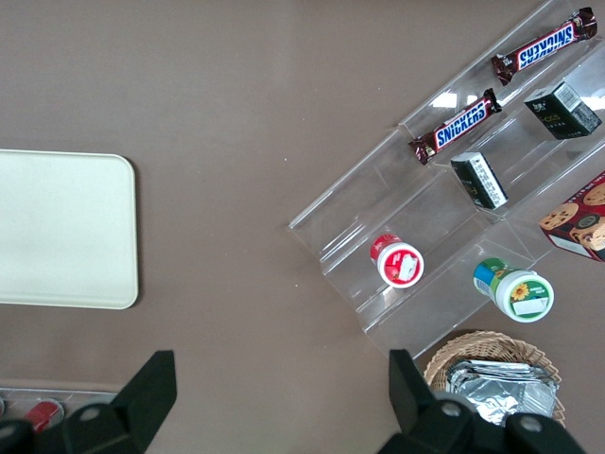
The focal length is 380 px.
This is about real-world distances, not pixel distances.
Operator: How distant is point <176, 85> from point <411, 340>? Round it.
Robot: roughly 52 cm
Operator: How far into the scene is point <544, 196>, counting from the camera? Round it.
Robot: Its depth is about 51 cm.
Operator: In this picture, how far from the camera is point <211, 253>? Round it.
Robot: About 61 cm from the camera.
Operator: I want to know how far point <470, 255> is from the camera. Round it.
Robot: Point <470, 255> sits about 51 cm away.
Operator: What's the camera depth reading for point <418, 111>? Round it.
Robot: Close to 56 cm.
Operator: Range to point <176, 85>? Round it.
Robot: Approximately 57 cm.
